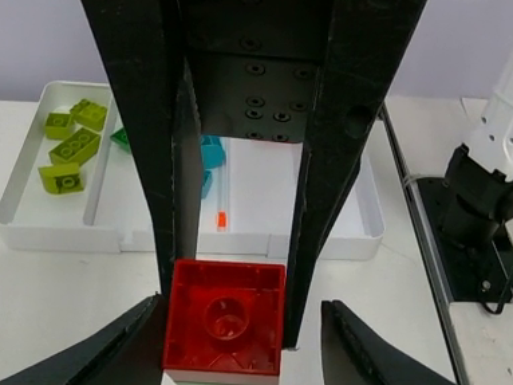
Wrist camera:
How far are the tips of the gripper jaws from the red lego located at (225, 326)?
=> My estimate: 0.008 m.
